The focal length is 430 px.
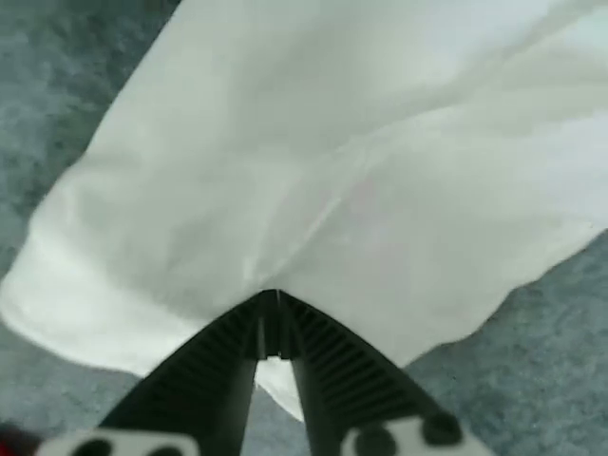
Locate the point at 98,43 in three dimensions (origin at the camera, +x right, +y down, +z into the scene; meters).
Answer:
(-0.048, -0.044, 0.101)

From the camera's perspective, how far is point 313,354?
0.402 feet

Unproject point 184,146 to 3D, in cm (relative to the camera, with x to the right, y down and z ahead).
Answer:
(-3.5, -2.5, 12.8)

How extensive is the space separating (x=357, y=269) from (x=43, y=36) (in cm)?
11.5

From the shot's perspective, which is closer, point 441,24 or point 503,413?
point 441,24

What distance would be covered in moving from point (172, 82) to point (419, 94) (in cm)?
7.0

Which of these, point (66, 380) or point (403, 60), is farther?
point (66, 380)

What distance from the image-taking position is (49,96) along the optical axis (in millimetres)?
106

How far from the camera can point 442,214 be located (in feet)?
0.490

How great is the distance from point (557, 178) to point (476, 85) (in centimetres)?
4.5

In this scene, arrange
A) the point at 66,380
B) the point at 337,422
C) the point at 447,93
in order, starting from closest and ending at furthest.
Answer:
the point at 337,422 → the point at 447,93 → the point at 66,380

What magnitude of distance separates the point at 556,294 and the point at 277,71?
0.122 m

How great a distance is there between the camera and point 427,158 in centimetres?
13.9

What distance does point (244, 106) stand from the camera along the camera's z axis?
0.125 metres

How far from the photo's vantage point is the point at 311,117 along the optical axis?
12.9 cm

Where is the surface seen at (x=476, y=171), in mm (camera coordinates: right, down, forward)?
(57, -19, 143)

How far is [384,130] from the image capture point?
0.132 m

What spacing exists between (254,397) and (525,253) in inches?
4.57

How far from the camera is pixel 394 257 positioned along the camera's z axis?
15.5cm

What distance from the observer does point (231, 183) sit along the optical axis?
0.136m

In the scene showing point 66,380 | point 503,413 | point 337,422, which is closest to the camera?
point 337,422

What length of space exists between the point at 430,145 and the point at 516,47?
3.8 cm

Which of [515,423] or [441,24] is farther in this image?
[515,423]
